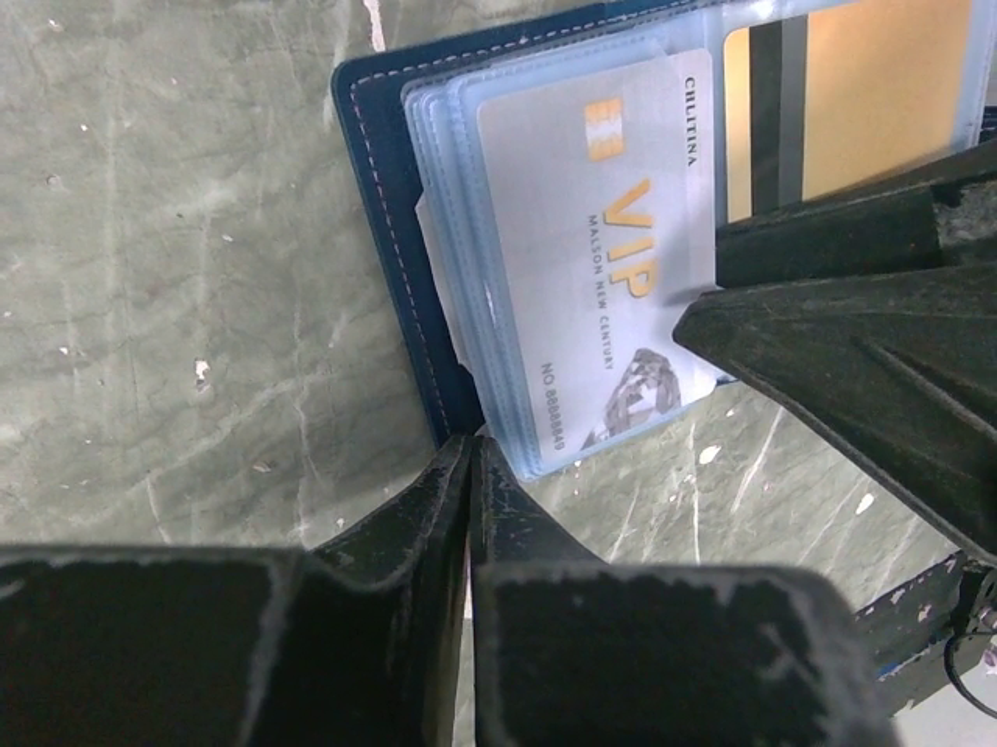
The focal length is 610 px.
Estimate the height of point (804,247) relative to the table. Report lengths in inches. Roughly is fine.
Its height is 1in.
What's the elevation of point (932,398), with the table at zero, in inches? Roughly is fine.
It's 3in up.
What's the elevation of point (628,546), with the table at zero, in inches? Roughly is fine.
It's 0in up.
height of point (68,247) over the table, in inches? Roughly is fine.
Its height is 0in.
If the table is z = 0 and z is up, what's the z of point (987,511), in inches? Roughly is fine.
Its height is 3in.
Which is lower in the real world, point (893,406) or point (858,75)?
It's point (858,75).
